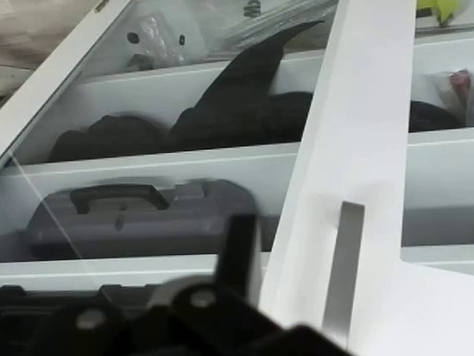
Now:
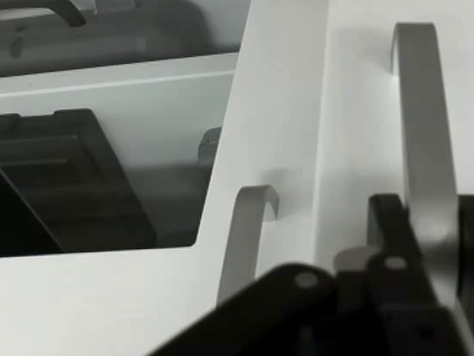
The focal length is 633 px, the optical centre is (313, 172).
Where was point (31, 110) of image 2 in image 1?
[129, 282]
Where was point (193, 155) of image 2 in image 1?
hidden
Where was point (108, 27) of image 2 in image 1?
[184, 210]
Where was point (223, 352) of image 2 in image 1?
on the gripper
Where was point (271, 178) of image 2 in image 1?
out of view
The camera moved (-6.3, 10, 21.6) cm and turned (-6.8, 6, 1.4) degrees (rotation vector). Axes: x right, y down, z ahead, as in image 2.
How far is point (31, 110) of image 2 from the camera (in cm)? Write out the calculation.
Match in image 1: (129, 282)
Lens distortion: small
With the camera's turn undone = (129, 282) rotated by (6.8, -6, -1.4) degrees = (60, 214)
Shift in y = 214 - 110 = 104 px
Pixels from centre = 214 - 172 = 42 px
Depth = (focal length * move down - pixels from centre * move ahead) / shift = (633 * 10 - 42 * 21.6) / 104 = (6330 - 907.2) / 104 = 5422.8 / 104 = 52.1 cm
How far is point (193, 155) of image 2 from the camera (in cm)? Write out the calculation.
Match in image 1: hidden, so can't triangulate
Depth by eye ~ 54.8 cm
